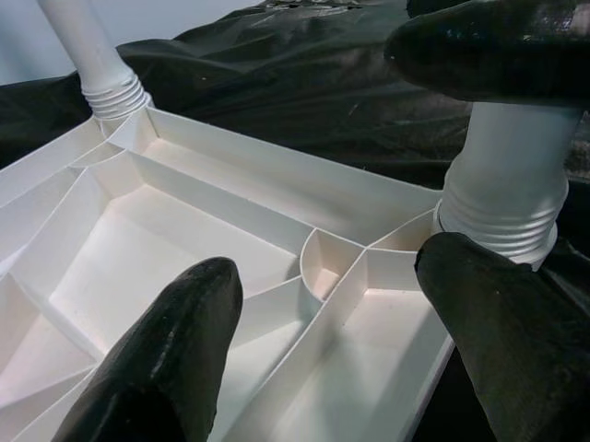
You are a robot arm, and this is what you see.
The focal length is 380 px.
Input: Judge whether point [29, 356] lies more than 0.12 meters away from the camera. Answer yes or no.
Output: yes
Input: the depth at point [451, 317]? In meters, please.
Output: 0.089 meters
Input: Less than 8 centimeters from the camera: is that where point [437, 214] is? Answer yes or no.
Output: no
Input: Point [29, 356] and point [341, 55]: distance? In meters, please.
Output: 0.371 meters
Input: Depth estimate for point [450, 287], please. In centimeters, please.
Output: 8.9 centimeters
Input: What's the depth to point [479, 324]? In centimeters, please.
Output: 7.6 centimeters
